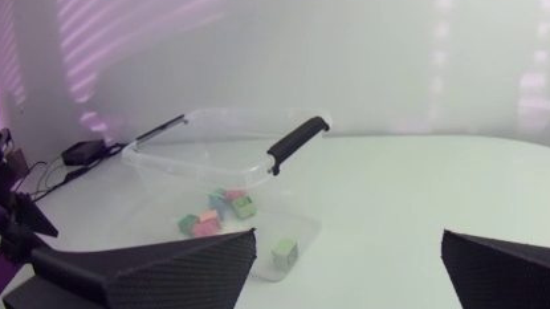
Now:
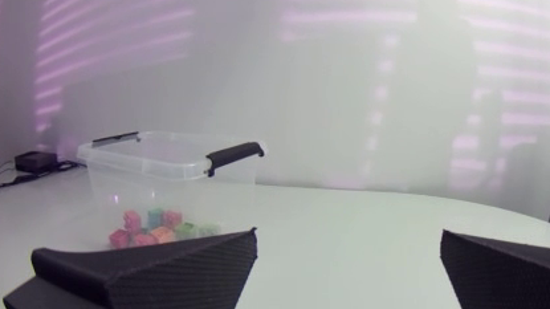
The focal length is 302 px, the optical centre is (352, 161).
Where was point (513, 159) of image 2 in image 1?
out of view
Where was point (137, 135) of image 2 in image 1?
[183, 118]
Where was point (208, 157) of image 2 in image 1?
[270, 152]
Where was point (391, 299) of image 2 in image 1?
hidden
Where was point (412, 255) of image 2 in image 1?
[489, 216]
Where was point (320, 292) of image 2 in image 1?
[399, 268]
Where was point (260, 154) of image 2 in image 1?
[325, 129]
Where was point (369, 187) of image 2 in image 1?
[436, 131]
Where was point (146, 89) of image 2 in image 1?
[186, 57]
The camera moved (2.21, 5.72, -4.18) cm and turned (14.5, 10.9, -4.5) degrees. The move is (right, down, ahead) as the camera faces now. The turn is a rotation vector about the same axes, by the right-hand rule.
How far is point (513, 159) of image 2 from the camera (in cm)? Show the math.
Match in image 1: out of view, so can't triangulate
Estimated depth ≈ 81.7 cm
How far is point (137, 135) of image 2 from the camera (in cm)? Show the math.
Match in image 1: (183, 118)
Lens distortion: too large to triangulate
Estimated depth ≈ 45.1 cm
